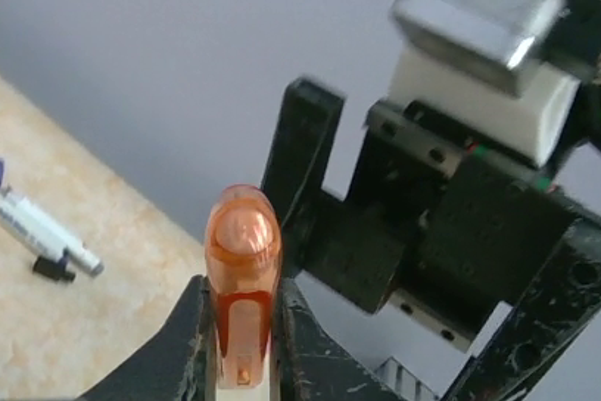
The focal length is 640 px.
Side to side, the width of the orange marker at (240, 235) is about 13 millimeters.
